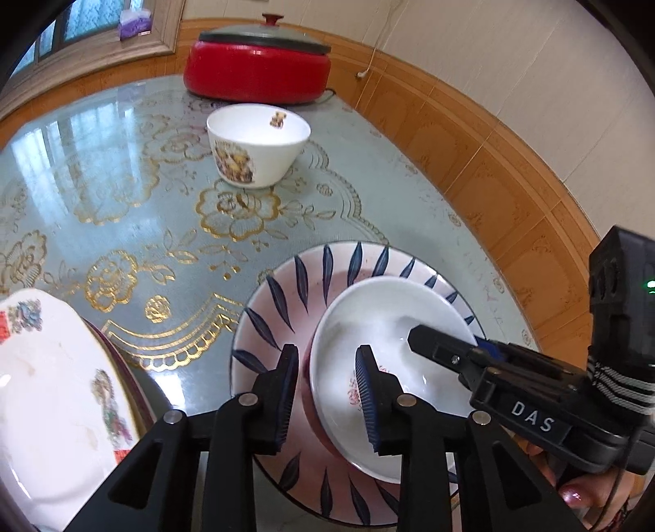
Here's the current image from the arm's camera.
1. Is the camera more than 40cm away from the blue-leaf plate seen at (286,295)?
No
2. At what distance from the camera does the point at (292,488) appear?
Roughly 8.4cm.
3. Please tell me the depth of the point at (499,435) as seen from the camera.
Looks like 5.2cm.
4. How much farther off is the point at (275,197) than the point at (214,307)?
That's about 7.9cm.
